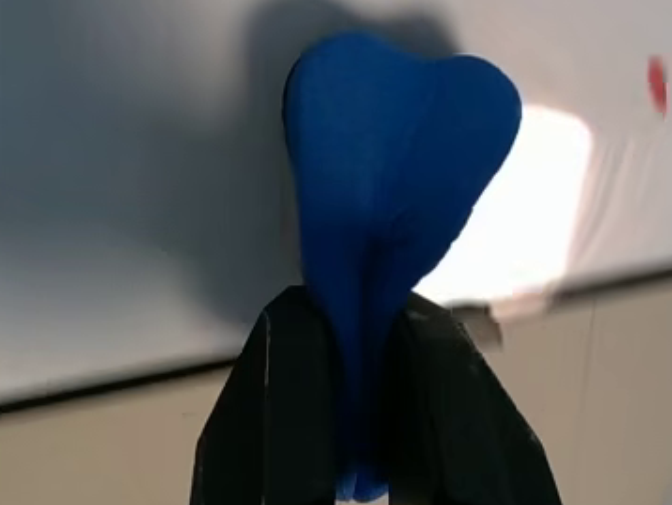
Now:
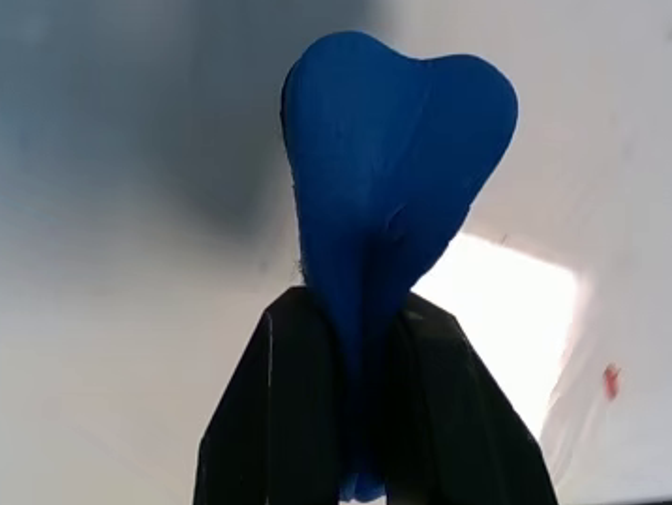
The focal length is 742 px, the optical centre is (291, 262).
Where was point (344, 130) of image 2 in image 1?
moved
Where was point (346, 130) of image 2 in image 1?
moved
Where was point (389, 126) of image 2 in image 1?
moved
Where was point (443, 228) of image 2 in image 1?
on the gripper
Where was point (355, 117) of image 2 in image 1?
moved
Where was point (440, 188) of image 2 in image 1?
on the gripper
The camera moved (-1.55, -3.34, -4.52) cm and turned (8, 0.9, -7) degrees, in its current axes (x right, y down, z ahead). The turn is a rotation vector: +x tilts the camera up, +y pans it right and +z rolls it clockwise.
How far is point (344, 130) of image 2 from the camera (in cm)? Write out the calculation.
Match in image 1: it moved, so can't triangulate
Depth ≈ 10.5 cm
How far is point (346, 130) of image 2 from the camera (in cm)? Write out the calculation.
Match in image 1: it moved, so can't triangulate
Depth ≈ 10.5 cm
